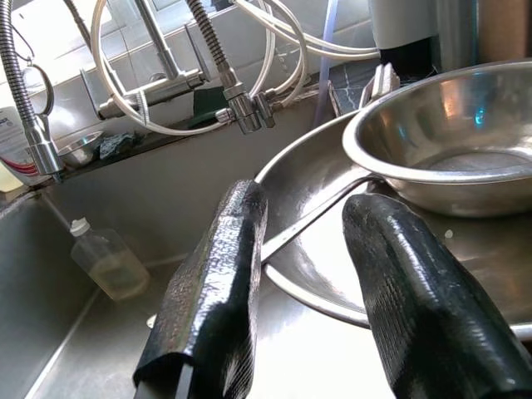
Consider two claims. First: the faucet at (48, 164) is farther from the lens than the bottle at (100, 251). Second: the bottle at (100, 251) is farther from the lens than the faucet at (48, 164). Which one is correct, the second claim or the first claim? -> The second claim.
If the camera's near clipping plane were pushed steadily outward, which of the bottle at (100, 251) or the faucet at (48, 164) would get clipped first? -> The faucet.
